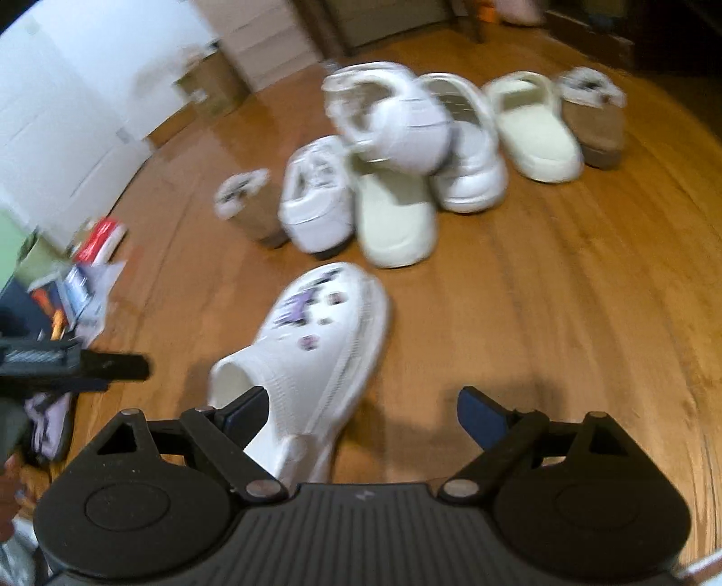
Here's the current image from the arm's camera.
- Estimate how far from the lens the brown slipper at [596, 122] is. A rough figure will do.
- 11 inches
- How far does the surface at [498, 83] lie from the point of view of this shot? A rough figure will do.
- 15 inches
